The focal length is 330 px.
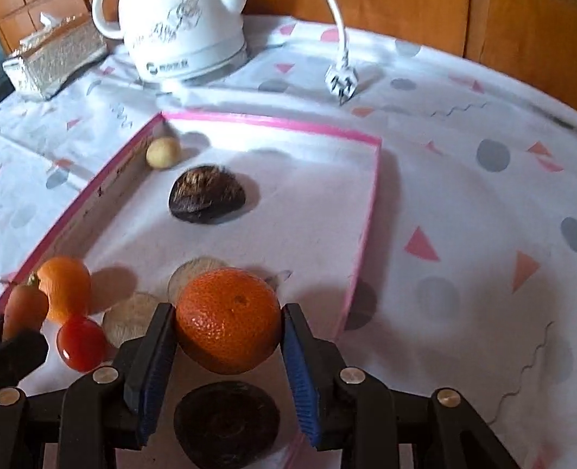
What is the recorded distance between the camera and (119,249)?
20.4 cm

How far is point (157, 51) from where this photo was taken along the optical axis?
314mm

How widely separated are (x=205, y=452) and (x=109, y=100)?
383mm

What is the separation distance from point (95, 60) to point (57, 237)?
1.508 feet

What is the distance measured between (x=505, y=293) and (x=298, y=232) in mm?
143

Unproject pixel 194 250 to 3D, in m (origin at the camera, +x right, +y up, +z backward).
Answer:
(-0.058, -0.010, -0.201)

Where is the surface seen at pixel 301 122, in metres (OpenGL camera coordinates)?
(0.011, 0.081, -0.234)

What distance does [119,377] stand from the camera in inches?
2.85

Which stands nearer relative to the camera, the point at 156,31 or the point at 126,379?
the point at 126,379

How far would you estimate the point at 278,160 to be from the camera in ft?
0.811

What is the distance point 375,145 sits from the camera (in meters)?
0.214

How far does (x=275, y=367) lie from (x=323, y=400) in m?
0.085

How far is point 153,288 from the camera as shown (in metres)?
0.185

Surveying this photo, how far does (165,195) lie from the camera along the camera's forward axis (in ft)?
0.762

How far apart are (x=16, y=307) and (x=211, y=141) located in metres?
0.196

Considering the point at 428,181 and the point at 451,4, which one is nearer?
the point at 428,181

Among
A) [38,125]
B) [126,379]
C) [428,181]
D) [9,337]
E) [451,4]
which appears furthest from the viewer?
[38,125]

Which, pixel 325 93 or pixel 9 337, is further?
pixel 325 93

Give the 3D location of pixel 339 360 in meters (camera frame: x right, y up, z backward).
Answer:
(0.016, -0.038, -0.096)

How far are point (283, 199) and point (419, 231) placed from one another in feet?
0.308

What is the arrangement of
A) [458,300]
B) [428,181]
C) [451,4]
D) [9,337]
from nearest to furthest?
1. [9,337]
2. [458,300]
3. [428,181]
4. [451,4]

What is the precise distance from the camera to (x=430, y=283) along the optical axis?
0.185m

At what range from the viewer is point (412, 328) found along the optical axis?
168 mm
